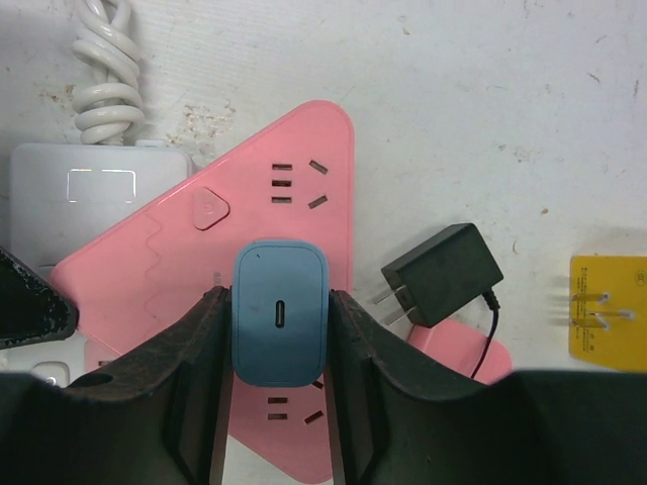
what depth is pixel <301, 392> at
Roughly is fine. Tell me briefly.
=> Roughly 7 in.
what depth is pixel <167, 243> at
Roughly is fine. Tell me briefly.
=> Roughly 6 in.
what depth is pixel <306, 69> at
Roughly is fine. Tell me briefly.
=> Roughly 9 in.
